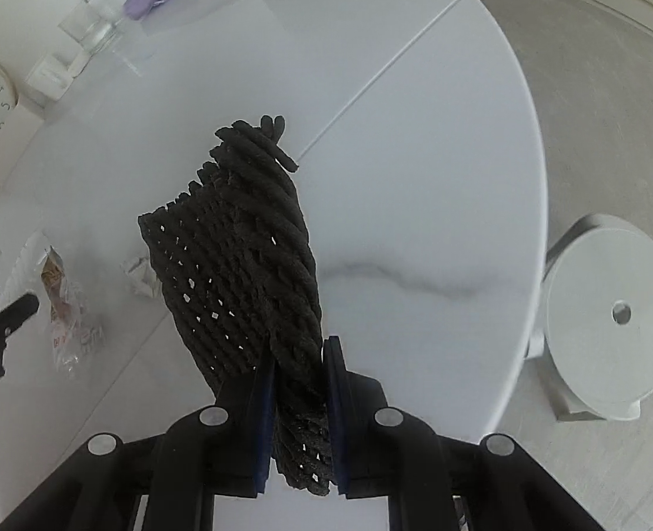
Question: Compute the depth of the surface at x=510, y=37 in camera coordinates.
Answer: About 43.1 inches.

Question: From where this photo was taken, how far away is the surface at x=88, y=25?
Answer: About 20.8 inches.

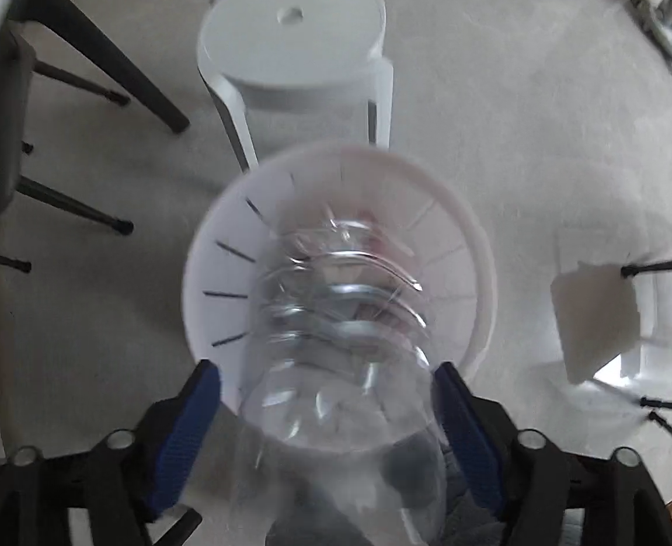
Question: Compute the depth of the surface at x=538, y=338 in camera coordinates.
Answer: About 31.0 inches.

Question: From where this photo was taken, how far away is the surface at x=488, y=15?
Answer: About 35.5 inches.

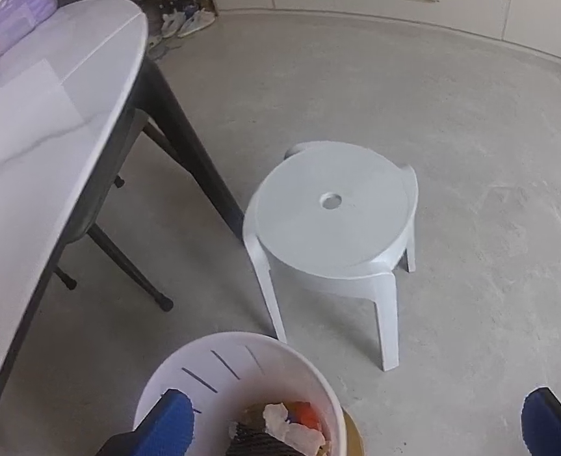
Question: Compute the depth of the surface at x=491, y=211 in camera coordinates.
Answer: About 42.8 inches.

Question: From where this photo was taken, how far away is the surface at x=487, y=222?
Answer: About 42.1 inches.

